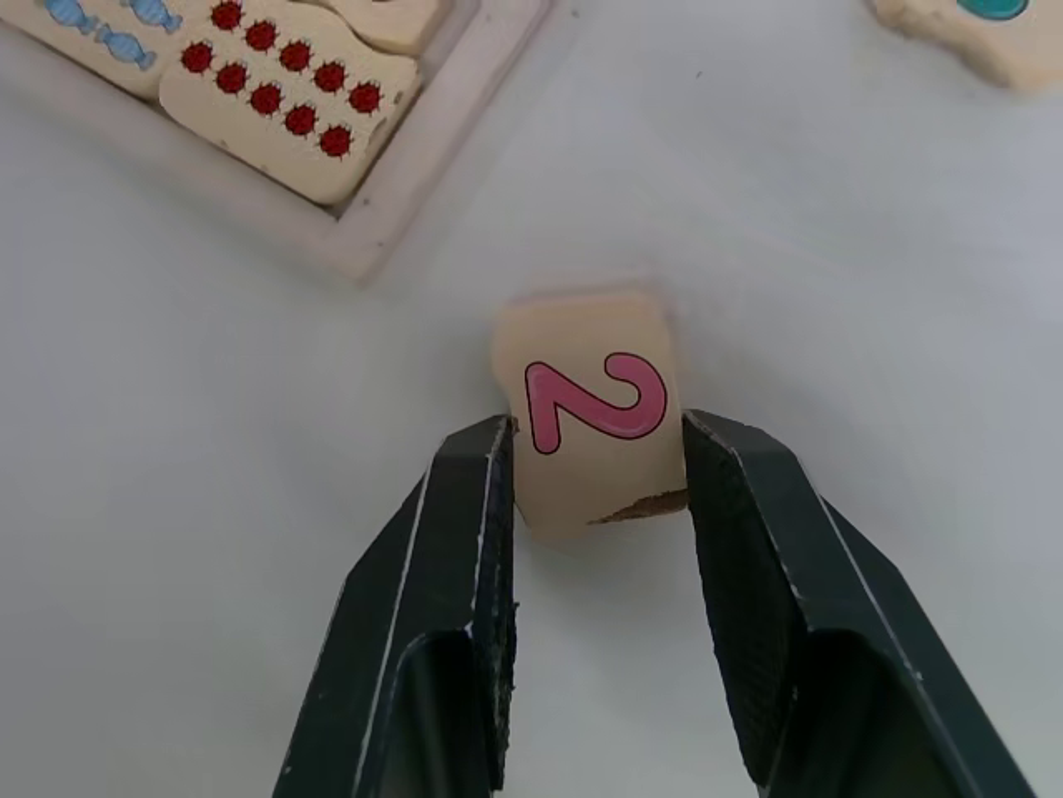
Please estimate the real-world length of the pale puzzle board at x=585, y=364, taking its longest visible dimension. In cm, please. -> roughly 3.6 cm
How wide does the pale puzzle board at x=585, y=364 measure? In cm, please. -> roughly 2.5 cm
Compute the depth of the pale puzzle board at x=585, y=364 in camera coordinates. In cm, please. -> roughly 10.3 cm
